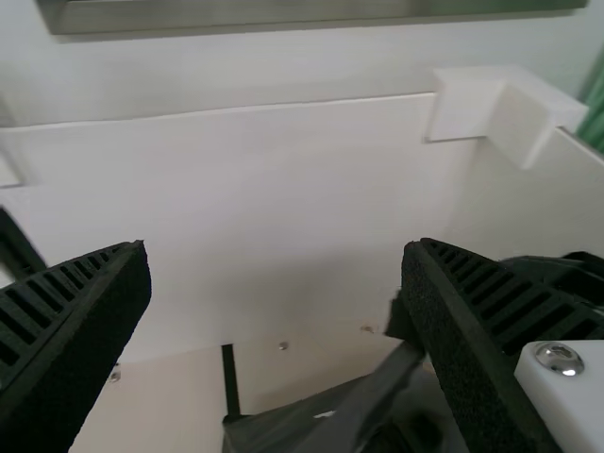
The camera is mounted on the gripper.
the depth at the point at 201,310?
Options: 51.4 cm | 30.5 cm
51.4 cm
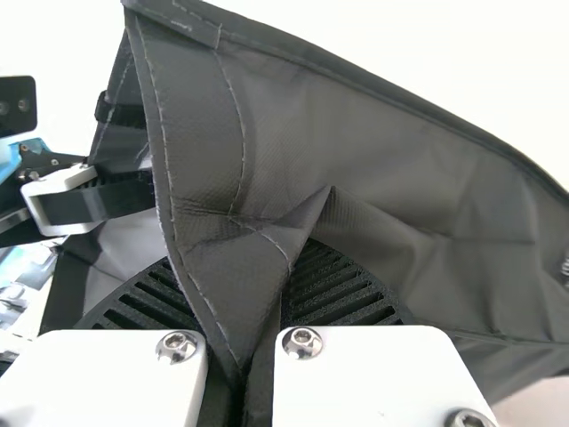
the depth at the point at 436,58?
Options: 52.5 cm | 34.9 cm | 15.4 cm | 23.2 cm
52.5 cm
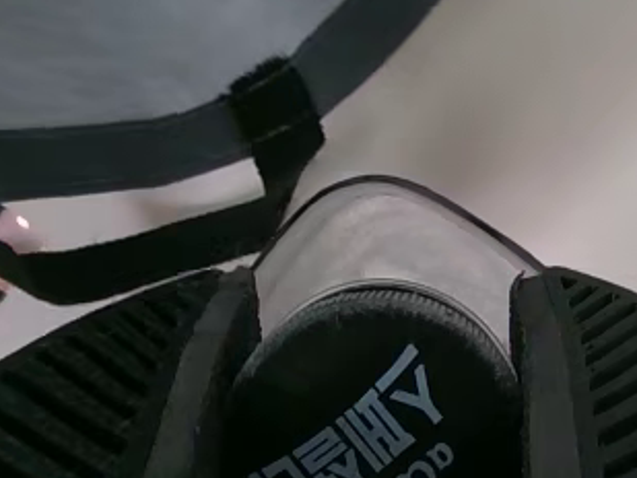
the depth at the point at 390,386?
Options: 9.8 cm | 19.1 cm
9.8 cm
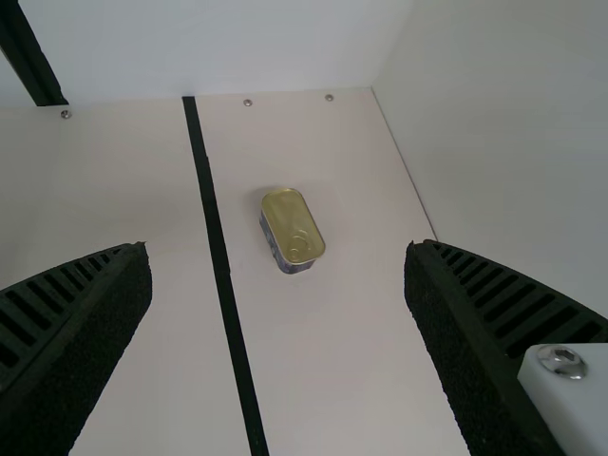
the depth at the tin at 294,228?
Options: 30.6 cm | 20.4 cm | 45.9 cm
45.9 cm
